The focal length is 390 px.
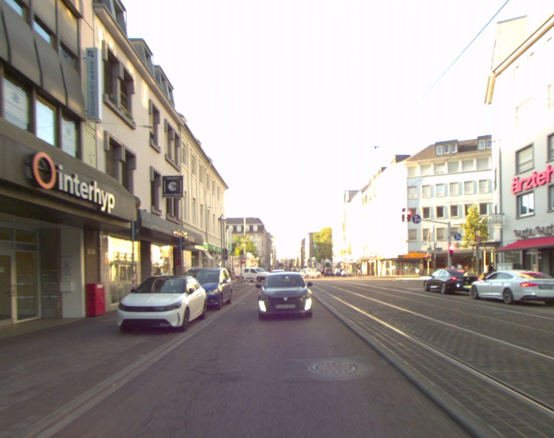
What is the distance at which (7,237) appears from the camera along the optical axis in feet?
43.3

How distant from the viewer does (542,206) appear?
25.2 metres

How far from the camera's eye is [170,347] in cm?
832

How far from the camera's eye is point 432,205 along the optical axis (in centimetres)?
5558

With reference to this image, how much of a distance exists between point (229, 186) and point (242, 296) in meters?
24.0

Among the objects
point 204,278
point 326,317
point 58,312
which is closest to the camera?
point 326,317

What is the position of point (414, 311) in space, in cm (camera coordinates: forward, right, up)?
(1313, 475, -320)

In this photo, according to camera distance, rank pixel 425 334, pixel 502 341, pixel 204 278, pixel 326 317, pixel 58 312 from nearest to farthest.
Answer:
pixel 502 341 → pixel 425 334 → pixel 326 317 → pixel 58 312 → pixel 204 278

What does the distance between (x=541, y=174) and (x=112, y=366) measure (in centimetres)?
2763

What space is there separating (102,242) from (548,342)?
13.8 meters

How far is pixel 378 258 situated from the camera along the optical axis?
69902 millimetres

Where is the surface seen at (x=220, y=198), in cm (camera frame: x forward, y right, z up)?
(4287, -597, 202)

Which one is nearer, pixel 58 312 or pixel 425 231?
pixel 58 312

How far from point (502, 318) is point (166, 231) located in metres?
13.2

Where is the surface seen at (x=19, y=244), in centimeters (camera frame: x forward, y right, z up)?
(1385, -901, -94)

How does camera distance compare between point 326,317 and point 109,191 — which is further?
point 326,317

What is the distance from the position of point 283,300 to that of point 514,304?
9.35 metres

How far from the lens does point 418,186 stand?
56.7 m

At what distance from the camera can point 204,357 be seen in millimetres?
7332

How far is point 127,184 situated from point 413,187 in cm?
4725

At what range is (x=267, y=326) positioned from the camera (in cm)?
1123

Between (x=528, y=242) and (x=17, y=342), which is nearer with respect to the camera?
(x=17, y=342)

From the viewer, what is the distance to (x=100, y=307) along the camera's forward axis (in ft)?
44.1
